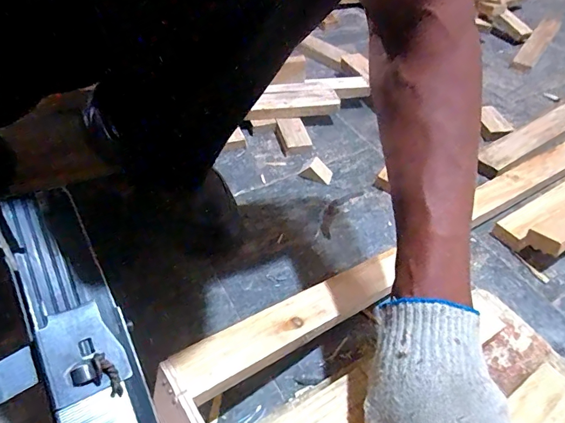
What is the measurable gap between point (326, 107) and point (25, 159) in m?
0.416

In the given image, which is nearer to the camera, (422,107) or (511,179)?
(422,107)

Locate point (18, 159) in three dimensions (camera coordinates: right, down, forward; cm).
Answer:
(-27.1, -5.4, 42.0)

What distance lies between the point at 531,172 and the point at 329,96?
299 millimetres

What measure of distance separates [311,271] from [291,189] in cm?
13.0

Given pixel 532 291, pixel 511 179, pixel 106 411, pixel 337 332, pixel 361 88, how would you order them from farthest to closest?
pixel 361 88, pixel 511 179, pixel 532 291, pixel 337 332, pixel 106 411

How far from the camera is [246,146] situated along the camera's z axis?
613 millimetres

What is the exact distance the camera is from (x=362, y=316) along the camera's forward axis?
1.418 feet

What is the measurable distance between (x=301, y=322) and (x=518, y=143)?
0.465 meters

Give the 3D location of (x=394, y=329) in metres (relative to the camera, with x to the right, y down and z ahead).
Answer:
(0.073, 0.077, 0.278)

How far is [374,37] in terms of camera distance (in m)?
0.340

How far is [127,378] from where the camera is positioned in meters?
0.222

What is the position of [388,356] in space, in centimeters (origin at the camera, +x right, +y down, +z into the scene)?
(6.8, 9.3, 27.4)

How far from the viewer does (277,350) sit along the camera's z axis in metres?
0.341

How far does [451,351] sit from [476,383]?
0.069ft

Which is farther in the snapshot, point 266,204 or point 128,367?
point 266,204

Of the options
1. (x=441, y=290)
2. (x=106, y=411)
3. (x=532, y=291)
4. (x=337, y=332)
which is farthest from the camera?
(x=532, y=291)

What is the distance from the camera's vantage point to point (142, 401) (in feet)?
0.726

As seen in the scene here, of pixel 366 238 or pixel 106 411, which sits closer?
pixel 106 411

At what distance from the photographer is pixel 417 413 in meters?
0.245

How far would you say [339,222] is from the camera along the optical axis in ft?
1.706

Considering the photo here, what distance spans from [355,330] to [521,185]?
1.020 feet

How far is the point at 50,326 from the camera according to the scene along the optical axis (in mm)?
217
